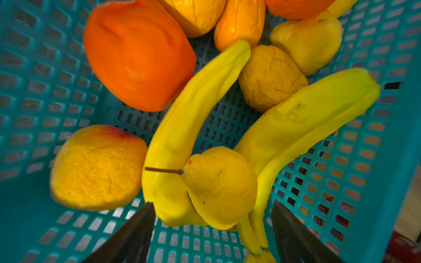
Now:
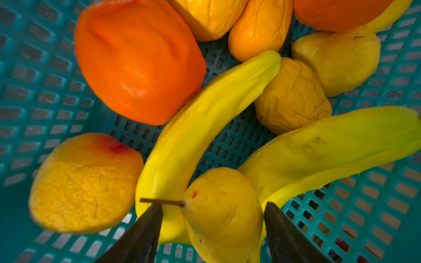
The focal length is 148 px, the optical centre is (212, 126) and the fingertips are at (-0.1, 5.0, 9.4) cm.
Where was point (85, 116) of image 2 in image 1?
[91, 111]
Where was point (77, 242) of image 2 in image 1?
[94, 222]
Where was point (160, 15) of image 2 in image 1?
[158, 13]
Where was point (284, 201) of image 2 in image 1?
[277, 172]
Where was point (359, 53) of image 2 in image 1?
[324, 32]
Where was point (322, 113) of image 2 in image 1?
[300, 87]
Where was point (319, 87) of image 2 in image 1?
[294, 65]
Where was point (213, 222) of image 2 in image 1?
[208, 178]
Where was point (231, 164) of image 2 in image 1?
[227, 146]
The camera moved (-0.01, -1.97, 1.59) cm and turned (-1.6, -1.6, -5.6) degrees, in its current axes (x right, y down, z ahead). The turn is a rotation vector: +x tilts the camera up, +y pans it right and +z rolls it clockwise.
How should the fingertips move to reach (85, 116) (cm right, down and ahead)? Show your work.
Match in image 1: (91, 111)
Lens distortion: small
Corrected for the turn = (91, 111) rotated by (1.6, 1.6, 5.6) degrees = (99, 96)
Disparity in y = 96 - 116 = -20 px
Pixels from centre = 96 - 126 = -30 px
Depth = (focal length * move down - pixels from centre * move ahead) / disparity = (148 * (-1.97) - (-30) * 1.59) / (-20) = (-291.56 - (-47.7)) / (-20) = -243.86 / (-20) = 12.2 cm
Right of the camera = (x - centre x) * depth / focal length = (85 - 212) * 12.2 / 148 = -10.5 cm
Down from the camera = (y - centre y) * depth / focal length = (116 - 126) * 12.2 / 148 = -0.8 cm
From the fingertips = (right, down, depth) - fingertips = (-10.5, -0.8, 12.2) - (-0.1, 5.0, 9.4) = (-10.4, -5.8, 2.8) cm
Between the fingers? no
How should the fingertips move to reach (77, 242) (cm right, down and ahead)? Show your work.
Match in image 1: (94, 222)
Lens distortion: small
Corrected for the turn = (94, 222) rotated by (1.6, 1.6, 5.6) degrees = (94, 203)
Disparity in y = 203 - 242 = -39 px
Pixels from centre = 203 - 126 = 77 px
Depth = (focal length * move down - pixels from centre * move ahead) / disparity = (148 * (-1.97) - 77 * 1.59) / (-39) = (-291.56 - 122.43) / (-39) = -413.99 / (-39) = 10.6 cm
Right of the camera: about -9.7 cm
Down from the camera: about 7.8 cm
From the fingertips = (right, down, depth) - fingertips = (-9.7, 7.8, 10.6) - (-0.1, 5.0, 9.4) = (-9.6, 2.8, 1.2) cm
Between the fingers? no
